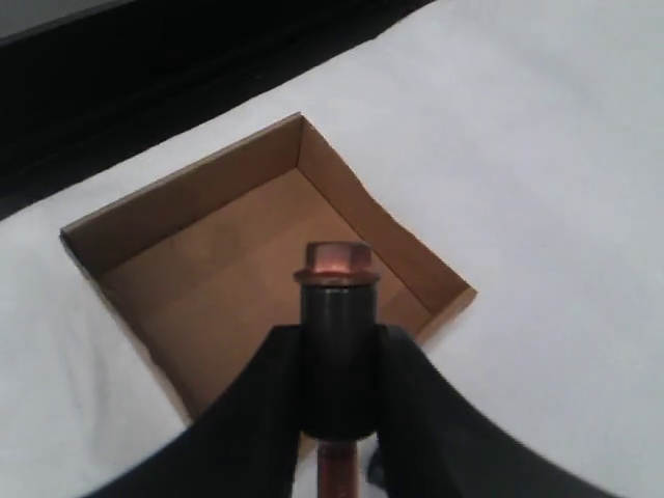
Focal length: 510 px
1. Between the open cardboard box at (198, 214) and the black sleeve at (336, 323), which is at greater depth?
The open cardboard box
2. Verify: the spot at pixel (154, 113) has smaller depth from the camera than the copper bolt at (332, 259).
No
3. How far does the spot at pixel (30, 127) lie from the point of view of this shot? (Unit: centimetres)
Roughly 32.5 centimetres
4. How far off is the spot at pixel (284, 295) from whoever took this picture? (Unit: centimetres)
Roughly 29.4 centimetres
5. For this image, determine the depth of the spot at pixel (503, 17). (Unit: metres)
Roughly 0.469 metres
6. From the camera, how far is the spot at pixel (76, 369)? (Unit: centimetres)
Roughly 25.8 centimetres
